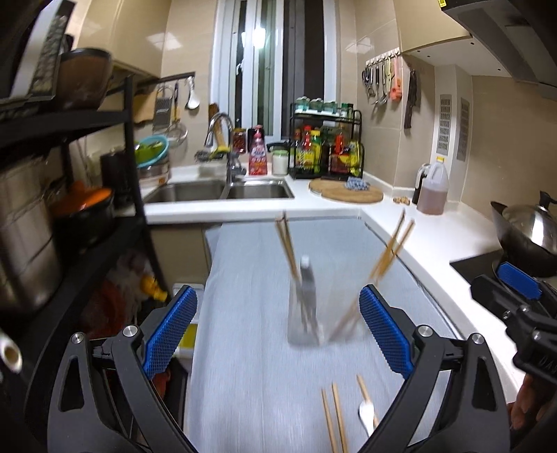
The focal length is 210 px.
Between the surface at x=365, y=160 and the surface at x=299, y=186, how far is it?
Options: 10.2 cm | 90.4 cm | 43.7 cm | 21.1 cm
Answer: 43.7 cm
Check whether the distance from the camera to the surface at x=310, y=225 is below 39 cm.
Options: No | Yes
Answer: No
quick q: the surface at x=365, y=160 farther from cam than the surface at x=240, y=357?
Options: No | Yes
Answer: Yes
